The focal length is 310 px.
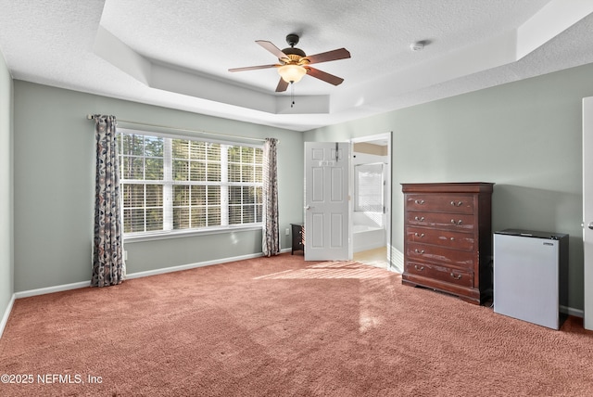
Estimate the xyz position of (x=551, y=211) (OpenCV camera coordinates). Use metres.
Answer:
(2.66, 0.13, 3.20)

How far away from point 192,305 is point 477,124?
394 cm

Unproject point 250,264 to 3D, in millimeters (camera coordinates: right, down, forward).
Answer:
(-753, 1088, 5047)

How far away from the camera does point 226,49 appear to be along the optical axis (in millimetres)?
3293

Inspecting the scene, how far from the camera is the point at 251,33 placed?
297 centimetres

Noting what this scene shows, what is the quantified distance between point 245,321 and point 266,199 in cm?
296

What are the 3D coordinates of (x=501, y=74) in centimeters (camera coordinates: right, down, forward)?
(218, -131, 326)

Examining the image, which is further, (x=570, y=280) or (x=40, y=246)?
(x=40, y=246)

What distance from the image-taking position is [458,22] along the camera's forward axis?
9.08 ft

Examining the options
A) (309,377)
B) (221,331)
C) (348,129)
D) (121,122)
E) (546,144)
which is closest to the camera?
(309,377)

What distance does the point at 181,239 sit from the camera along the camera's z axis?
187 inches

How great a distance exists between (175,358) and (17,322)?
71.8 inches

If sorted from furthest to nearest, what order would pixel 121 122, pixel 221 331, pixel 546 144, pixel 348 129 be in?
pixel 348 129
pixel 121 122
pixel 546 144
pixel 221 331

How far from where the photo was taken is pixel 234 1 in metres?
2.46

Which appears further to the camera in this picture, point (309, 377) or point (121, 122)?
point (121, 122)

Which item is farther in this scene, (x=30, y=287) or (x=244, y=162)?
(x=244, y=162)

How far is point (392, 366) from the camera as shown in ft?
6.95

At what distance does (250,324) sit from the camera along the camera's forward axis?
9.21 feet

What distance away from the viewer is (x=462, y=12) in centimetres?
261

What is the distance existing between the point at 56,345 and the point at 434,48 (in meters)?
4.44

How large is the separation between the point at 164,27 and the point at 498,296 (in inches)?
162

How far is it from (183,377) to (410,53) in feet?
12.1

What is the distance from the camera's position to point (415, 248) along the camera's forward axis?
388 centimetres
